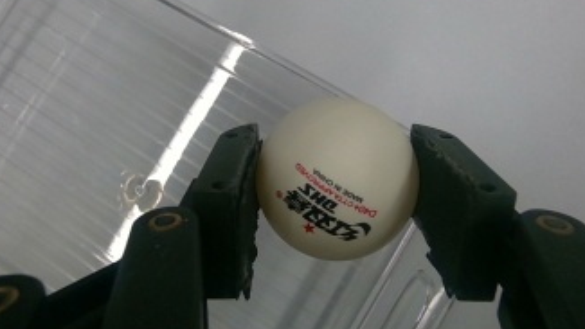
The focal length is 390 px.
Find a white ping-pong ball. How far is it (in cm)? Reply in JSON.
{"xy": [337, 178], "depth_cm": 8.1}
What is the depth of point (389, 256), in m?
0.19
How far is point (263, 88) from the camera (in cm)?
20.8
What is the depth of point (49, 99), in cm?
21.5
